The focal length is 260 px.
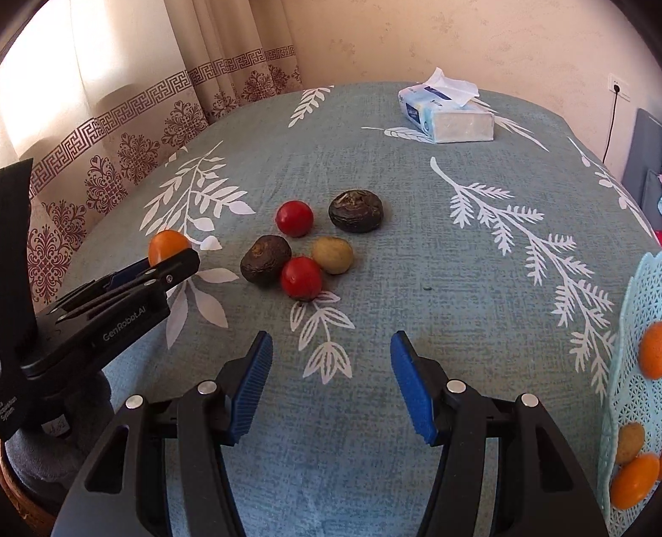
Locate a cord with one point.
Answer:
[615,86]

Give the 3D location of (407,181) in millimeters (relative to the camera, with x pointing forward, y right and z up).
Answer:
(229, 73, 83)

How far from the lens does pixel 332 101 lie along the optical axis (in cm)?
40.3

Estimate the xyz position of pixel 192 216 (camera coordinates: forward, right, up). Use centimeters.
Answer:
(26.6, -15.9, 6.1)

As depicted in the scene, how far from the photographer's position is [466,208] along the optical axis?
0.632 ft

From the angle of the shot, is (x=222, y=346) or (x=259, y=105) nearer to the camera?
(x=222, y=346)

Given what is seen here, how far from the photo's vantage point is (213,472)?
41 mm

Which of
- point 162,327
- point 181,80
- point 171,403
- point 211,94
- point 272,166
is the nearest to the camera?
point 171,403

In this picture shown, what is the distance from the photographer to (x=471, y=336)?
0.423ft

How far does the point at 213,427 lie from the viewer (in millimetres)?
60

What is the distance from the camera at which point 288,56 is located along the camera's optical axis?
791mm

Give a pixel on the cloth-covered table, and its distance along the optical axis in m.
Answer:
[417,269], 0.166 m

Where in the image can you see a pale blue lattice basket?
(638, 375)

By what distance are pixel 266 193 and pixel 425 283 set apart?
0.605 feet

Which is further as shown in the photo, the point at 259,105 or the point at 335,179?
the point at 259,105

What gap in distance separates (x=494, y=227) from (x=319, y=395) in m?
0.174

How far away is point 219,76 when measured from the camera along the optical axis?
1.627 ft

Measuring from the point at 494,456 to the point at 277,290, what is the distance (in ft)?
0.552

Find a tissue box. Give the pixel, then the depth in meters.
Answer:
(447,114), 0.241 meters

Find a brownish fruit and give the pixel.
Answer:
(629, 442)

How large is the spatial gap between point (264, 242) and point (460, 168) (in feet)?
0.669

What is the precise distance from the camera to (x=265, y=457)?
0.105m
